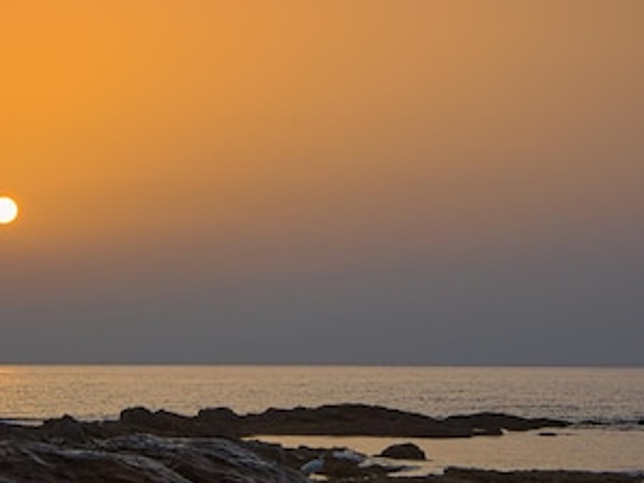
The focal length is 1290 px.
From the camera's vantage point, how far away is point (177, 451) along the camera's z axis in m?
25.0

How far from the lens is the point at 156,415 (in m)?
79.2

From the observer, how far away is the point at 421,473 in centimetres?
5337

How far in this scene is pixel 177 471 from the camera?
23.8 m

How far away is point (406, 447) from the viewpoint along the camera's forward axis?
65305mm

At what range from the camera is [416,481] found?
4099cm

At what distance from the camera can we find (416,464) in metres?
59.7

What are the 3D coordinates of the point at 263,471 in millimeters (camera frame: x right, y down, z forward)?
(-1140, 4493, 25137)

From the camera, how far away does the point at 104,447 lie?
25092mm

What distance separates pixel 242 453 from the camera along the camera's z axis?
26409 millimetres
